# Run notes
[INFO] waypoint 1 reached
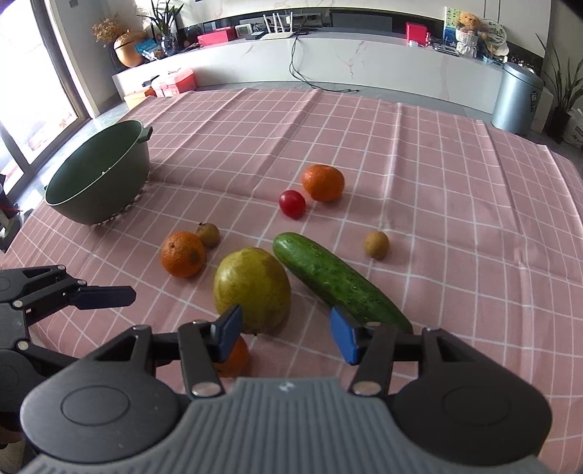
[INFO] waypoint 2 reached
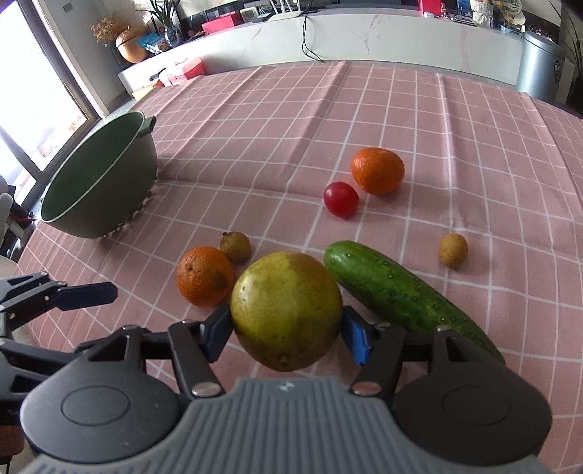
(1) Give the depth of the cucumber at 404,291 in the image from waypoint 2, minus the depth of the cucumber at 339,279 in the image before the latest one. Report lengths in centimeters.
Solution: -6.1
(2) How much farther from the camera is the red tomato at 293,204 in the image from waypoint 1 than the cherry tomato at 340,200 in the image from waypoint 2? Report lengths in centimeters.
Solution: 7.1
